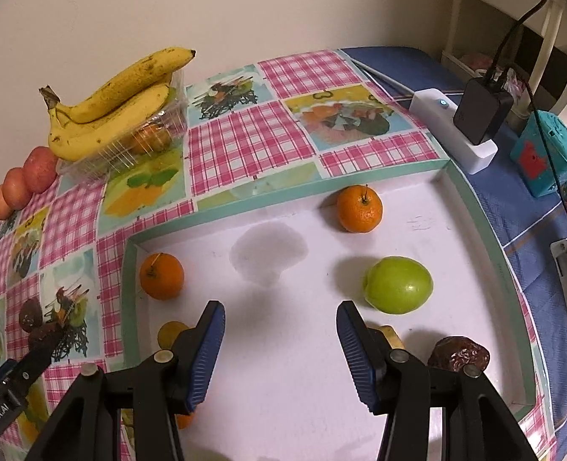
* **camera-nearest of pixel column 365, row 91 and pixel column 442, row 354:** pixel column 442, row 354
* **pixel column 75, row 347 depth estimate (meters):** 0.179
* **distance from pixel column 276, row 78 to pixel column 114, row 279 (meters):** 0.325
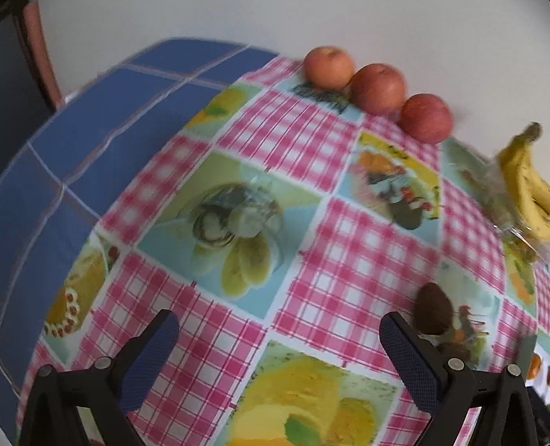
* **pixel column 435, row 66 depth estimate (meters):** 0.247
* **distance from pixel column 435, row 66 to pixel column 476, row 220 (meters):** 0.237
